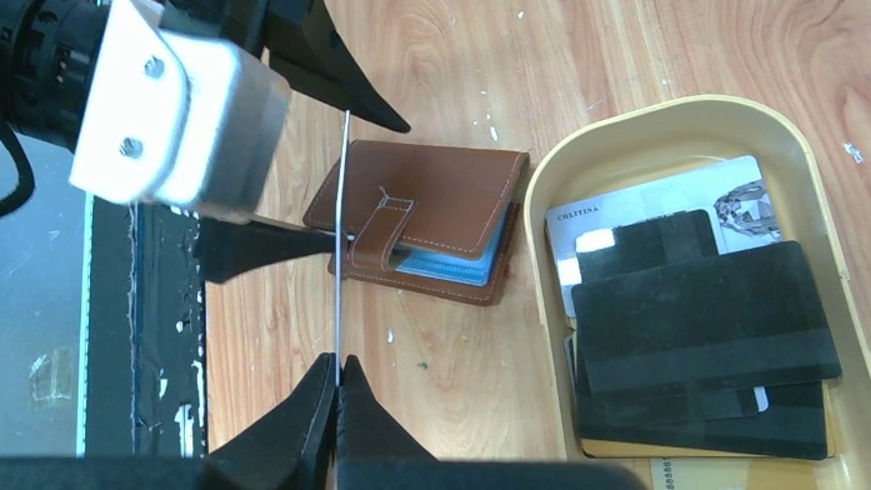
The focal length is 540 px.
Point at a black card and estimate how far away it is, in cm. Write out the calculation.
Position in the image: (709, 324)
Edge pixels: (690, 262), (716, 389)
Apparent size = sqrt((716 - 690)^2 + (389 - 262)^2) = 130 px
Physical size: about 5.3 cm
Distance from the camera = focal length * physical size / apparent size = 540 * 5.3 / 130 = 22.0 cm
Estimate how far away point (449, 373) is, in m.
0.28
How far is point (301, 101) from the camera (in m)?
0.36
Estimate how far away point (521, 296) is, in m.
0.27
